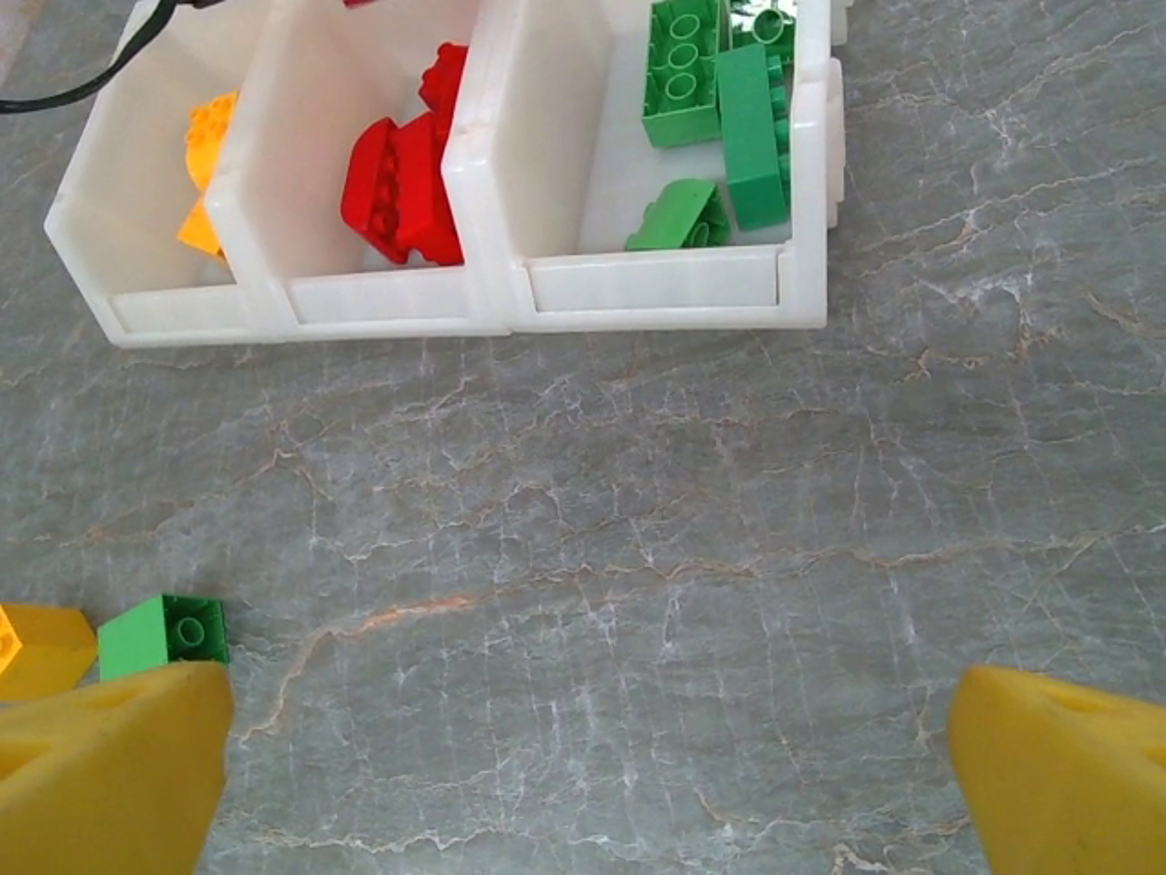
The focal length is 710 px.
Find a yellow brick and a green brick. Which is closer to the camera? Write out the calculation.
Yellow brick: pixel (46, 642), depth ≈ 32.7 cm
Green brick: pixel (751, 99), depth ≈ 26.6 cm
Comparison: 26.6 < 32.7
Closer: green brick
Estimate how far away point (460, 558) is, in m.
0.29
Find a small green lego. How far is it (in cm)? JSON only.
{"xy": [164, 629], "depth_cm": 29.7}
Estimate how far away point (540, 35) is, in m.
0.28
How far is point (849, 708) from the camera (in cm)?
22.3
